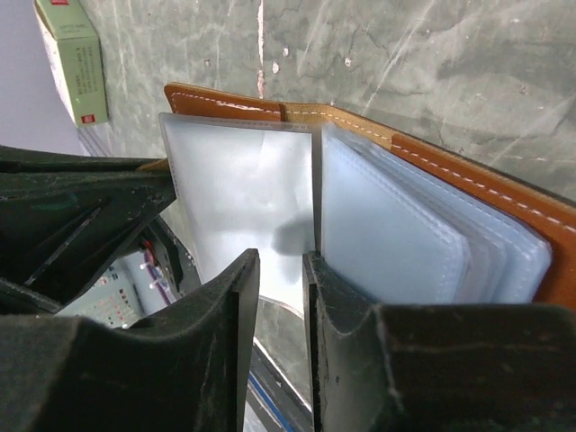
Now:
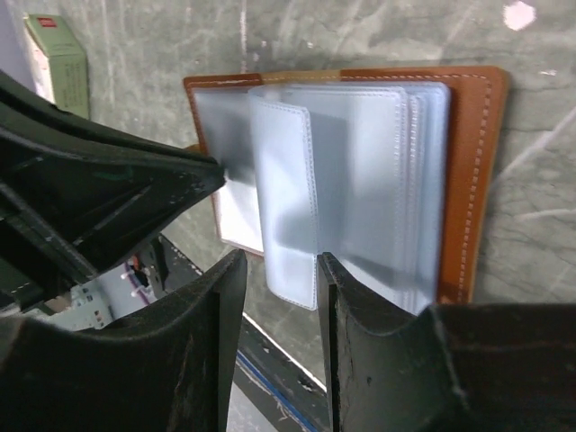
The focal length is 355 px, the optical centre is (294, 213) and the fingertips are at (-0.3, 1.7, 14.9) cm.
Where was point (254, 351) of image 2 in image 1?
[266, 379]
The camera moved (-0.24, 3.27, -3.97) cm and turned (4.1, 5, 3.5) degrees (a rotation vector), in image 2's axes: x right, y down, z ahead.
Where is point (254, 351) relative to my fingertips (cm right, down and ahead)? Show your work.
Match in image 1: (266, 379)
Lens distortion: small
With the camera's turn undone = (266, 379) rotated by (-4.1, -5, -3.5) degrees = (244, 415)
Disparity in y = 415 - 351 = 64 px
Pixels from centre = 415 - 213 = 202 px
Depth = (focal length · move down - pixels from centre · move ahead) / disparity = (355 · 3.27 - 202 · (-3.97)) / 64 = (1160.85 - (-801.94)) / 64 = 1962.79 / 64 = 30.7 cm
Right of the camera = (x - centre x) · depth / focal length = (254 - 294) · 30.7 / 355 = -3.5 cm
Down from the camera = (y - centre y) · depth / focal length = (351 - 213) · 30.7 / 355 = 11.9 cm
From the fingertips = (right, down, depth) - fingertips = (-3.5, 11.9, 30.7) - (-0.3, 1.7, 14.9) = (-3.2, 10.2, 15.8) cm
Would closing now pinch that exact spot? no
